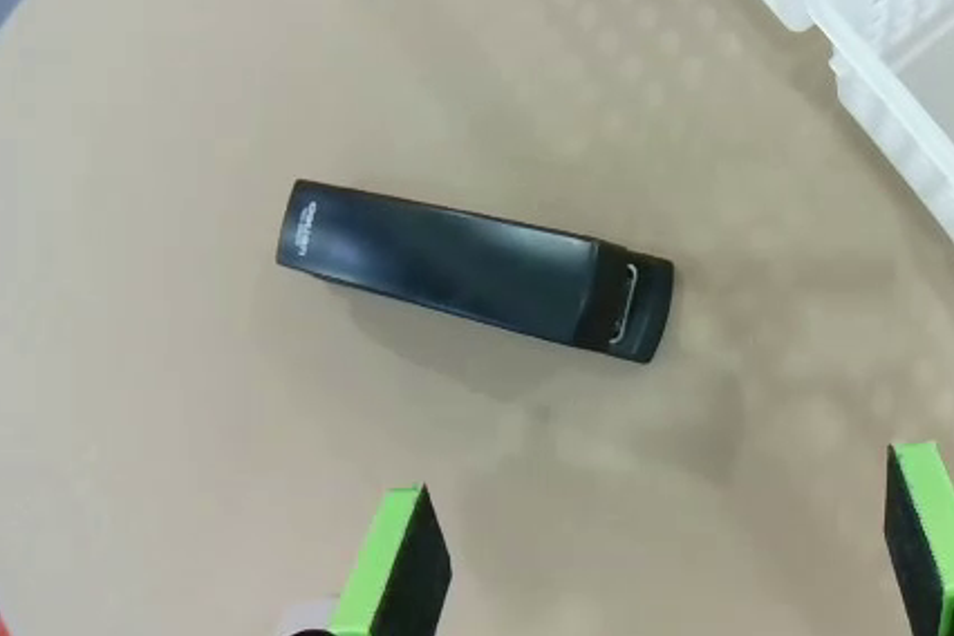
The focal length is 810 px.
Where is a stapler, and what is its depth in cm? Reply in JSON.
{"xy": [473, 272], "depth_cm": 20.8}
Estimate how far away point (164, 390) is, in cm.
29.1
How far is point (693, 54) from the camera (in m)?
0.255
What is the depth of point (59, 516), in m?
0.300
